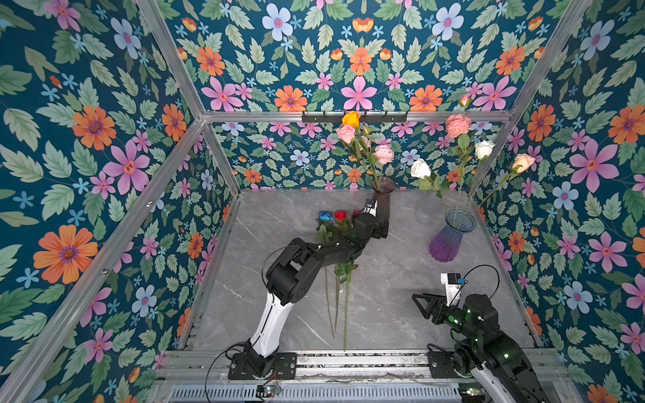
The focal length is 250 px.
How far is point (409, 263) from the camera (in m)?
0.976
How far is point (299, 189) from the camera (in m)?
1.258
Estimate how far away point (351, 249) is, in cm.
74.3
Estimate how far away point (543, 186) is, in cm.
83.1
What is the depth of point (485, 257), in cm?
100.1
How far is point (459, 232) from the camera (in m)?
0.811
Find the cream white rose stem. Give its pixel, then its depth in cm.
(522, 161), 71.8 cm
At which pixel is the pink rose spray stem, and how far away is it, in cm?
(347, 134), 80.4 cm
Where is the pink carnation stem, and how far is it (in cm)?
(459, 127), 75.8 cm
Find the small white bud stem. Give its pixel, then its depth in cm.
(483, 148), 74.7 cm
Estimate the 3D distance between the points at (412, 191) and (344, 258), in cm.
64.7
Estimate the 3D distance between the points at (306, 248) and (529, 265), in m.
0.831
